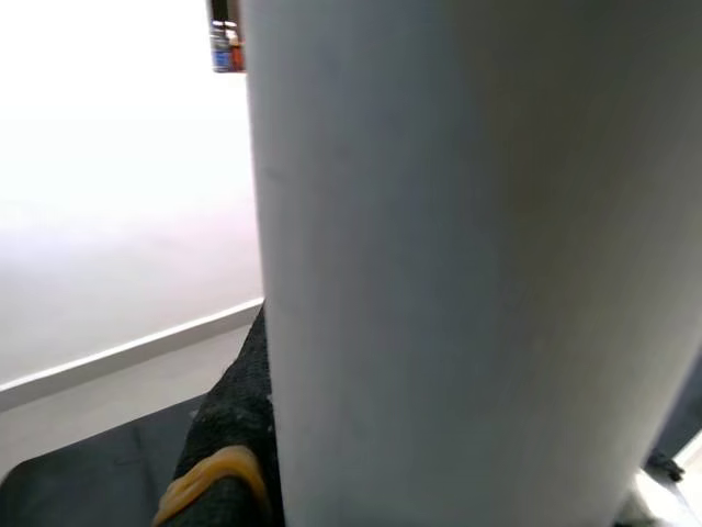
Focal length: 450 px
Which object, point 690,108 or point 271,445, has more distance to the camera? -> Point 271,445
Point 535,485 is how far from the camera (inches)? -> About 2.4 inches
What's the camera depth reading for point 310,370 (inches)? -> About 2.4 inches
